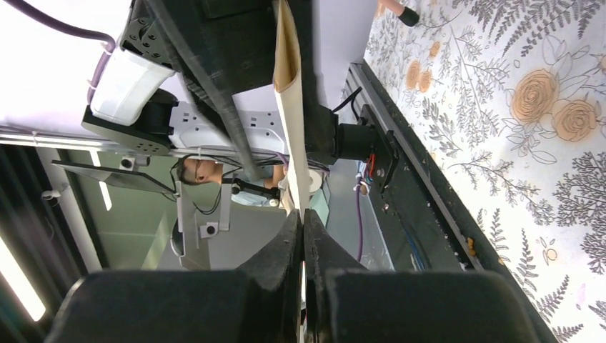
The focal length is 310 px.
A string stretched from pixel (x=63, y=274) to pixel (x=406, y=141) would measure 3779 mm.
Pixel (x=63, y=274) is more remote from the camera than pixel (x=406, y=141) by 2587 mm.
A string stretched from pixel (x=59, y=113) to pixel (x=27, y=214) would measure 2407 mm.
